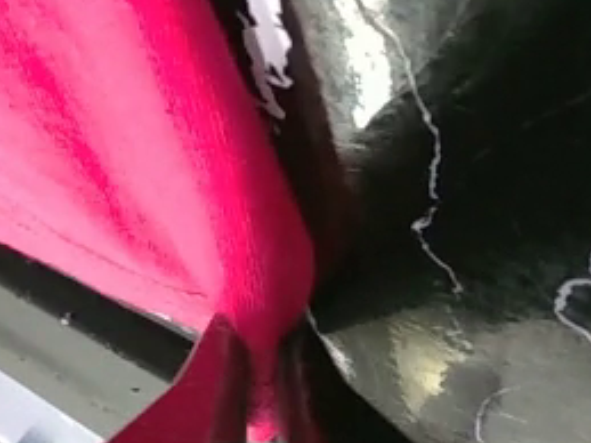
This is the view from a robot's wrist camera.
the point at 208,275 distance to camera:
0.119 m
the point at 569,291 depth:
0.096 m
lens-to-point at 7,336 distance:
0.321 m
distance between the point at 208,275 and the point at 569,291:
0.047 m
